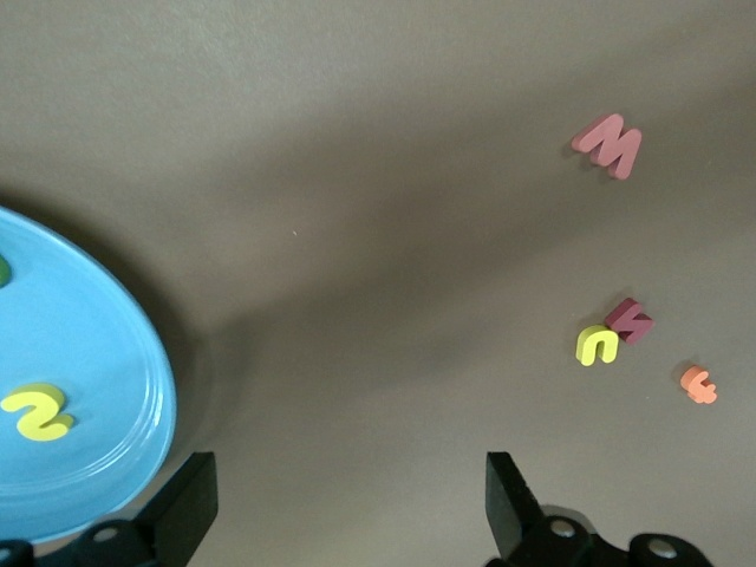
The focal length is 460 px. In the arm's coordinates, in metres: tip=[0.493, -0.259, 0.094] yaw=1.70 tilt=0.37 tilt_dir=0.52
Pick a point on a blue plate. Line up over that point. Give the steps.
Blue plate: pixel (77, 336)
Spot straight below the gripper: (336, 328)
Error right in the picture ≈ -0.128 m
Error up in the picture ≈ 0.013 m
Picture right, in the arm's axes = (cos(yaw), sin(yaw)) = (cos(1.70), sin(1.70)) = (-0.129, 0.992)
Picture up, in the arm's axes = (-sin(yaw), cos(yaw)) = (-0.992, -0.129)
Move = error right × picture right + error up × picture up = -0.128 × (-0.129, 0.992) + 0.013 × (-0.992, -0.129) = (0.004, -0.129) m
Goal = tip + move = (0.493, -0.259) + (0.004, -0.129) = (0.497, -0.388) m
Distance to move = √(0.004² + (-0.129)²) = 0.129 m
Lined up before the move (within 0.02 m)? 0.129 ≥ 0.02, so no
